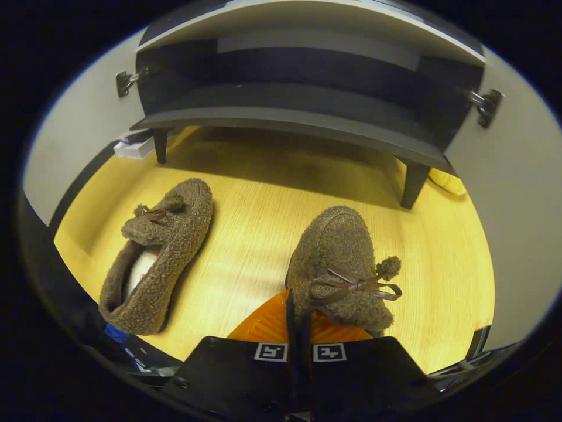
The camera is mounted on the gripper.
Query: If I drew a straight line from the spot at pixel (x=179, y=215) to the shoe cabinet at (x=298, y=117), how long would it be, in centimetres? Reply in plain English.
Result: Around 17.1 cm.
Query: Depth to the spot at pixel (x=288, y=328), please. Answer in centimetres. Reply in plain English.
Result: It's roughly 8.6 cm from the lens.
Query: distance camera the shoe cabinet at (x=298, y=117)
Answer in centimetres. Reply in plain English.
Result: About 17.6 cm from the camera.
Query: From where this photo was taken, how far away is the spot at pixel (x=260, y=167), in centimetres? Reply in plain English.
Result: Somewhere near 29.2 cm.
